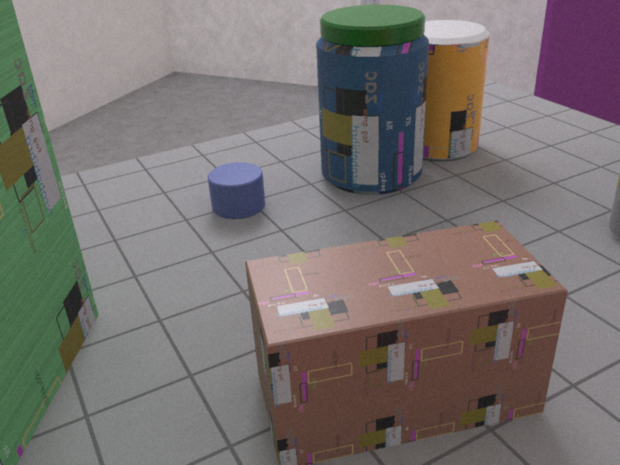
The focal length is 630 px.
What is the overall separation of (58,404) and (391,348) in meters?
0.185

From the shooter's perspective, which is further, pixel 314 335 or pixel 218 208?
pixel 218 208

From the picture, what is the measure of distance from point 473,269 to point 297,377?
0.311 ft

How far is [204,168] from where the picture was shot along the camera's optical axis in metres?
0.578

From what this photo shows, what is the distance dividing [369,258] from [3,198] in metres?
0.172

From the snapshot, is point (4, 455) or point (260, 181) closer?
point (4, 455)

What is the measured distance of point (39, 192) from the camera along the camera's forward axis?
321 mm

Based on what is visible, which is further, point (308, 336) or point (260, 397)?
point (260, 397)

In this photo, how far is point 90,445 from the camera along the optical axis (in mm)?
306

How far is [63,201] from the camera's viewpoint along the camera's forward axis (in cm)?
34.9

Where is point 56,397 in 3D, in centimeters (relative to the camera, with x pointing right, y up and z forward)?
(-13.6, -8.8, 33.5)

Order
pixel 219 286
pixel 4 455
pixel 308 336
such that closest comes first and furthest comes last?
pixel 308 336
pixel 4 455
pixel 219 286

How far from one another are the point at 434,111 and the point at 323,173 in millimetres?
110

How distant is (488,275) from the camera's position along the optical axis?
283 millimetres

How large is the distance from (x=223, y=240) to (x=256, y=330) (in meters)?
0.180

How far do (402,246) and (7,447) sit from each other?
0.208 m

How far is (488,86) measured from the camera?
74.1cm

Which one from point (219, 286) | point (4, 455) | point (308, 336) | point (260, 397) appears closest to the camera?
point (308, 336)

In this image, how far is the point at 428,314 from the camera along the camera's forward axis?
0.261 metres

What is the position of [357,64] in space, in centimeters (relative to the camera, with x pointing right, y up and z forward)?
(3.5, 12.3, 45.9)

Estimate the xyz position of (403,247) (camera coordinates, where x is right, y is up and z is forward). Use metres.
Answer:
(0.046, -0.007, 0.306)

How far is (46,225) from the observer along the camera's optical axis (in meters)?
0.329

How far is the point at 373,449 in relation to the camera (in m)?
0.294
